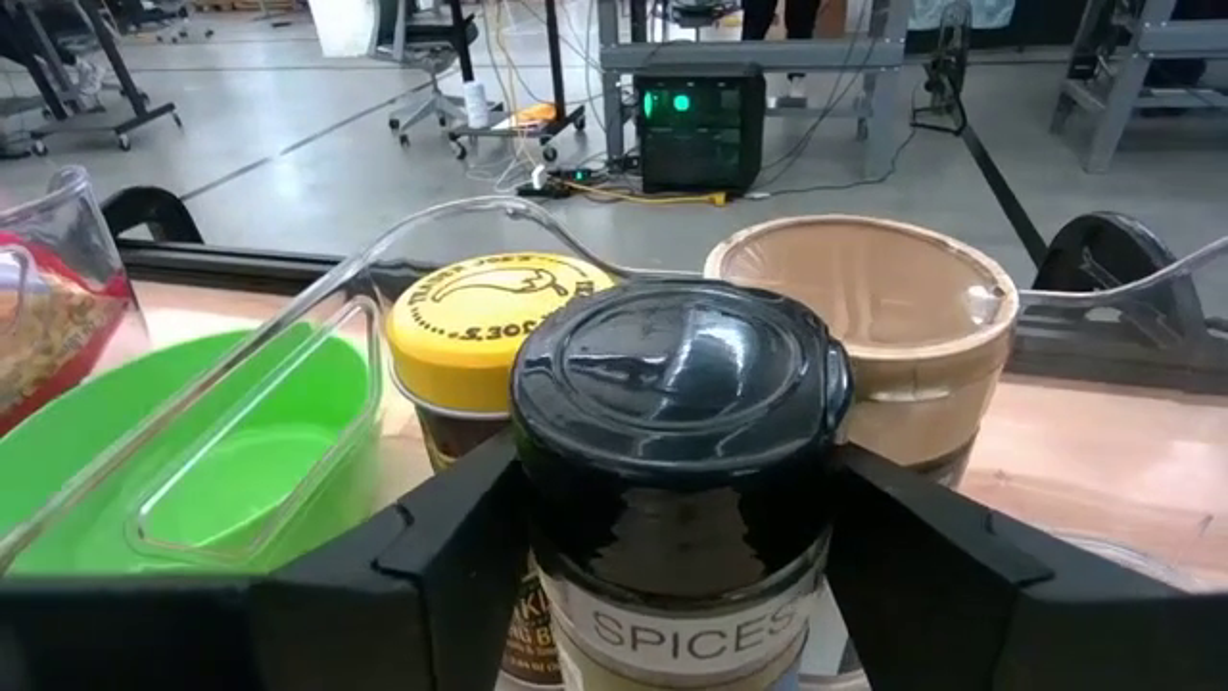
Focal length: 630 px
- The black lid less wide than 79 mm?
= Yes
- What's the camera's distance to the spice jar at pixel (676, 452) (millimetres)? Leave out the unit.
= 71
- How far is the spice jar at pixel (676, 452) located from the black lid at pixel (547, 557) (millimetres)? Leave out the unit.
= 29
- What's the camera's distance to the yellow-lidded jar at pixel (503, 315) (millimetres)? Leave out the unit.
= 121
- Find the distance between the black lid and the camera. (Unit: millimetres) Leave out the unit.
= 87
